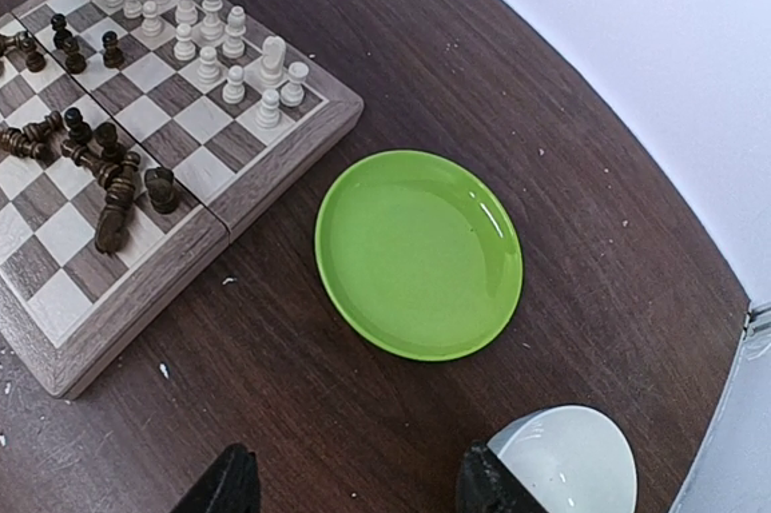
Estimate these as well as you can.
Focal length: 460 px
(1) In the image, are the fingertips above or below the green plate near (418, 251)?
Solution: In the image, the fingertips are below the green plate near (418, 251).
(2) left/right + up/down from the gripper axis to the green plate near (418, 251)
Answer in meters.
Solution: Move 0.045m to the right and 0.056m down.
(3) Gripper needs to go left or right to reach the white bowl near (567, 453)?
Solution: It's right for the white bowl.
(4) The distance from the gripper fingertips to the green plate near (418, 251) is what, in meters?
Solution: It measures 0.224m.
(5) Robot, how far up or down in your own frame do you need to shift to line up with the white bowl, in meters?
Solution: Moving 0.138m down aligns it.
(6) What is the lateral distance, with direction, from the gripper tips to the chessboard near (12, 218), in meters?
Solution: About 0.209m to the left.
